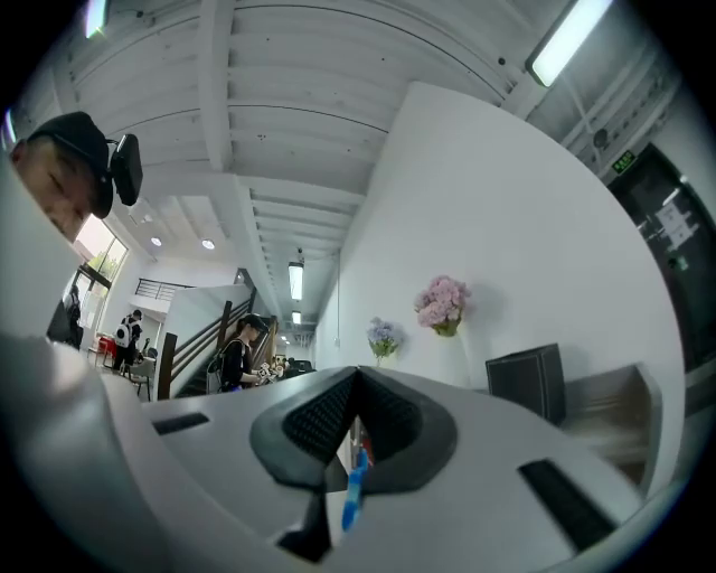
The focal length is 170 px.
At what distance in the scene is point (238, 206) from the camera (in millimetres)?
1343

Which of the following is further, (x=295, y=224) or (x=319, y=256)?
(x=319, y=256)

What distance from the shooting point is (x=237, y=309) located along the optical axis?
431.6 centimetres

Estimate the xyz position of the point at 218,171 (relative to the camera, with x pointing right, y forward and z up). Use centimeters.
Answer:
(-115.3, 101.7, 93.1)

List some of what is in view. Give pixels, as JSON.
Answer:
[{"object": "scissors", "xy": [355, 494]}]

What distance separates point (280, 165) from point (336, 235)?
1024 mm

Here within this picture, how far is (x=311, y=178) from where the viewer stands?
125.6cm

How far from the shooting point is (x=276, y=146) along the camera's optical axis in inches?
41.95

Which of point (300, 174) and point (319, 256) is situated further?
point (319, 256)

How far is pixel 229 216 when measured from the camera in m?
1.429

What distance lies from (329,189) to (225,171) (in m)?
0.930

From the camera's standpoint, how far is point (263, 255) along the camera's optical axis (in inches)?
91.08

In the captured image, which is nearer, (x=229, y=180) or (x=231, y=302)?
(x=229, y=180)

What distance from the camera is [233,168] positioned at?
1.105 metres

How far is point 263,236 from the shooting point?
202.5 centimetres

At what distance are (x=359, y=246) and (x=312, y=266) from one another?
1.417m

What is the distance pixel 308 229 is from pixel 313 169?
2.608 ft

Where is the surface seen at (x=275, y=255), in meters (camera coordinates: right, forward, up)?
(-1.225, 2.387, 0.416)
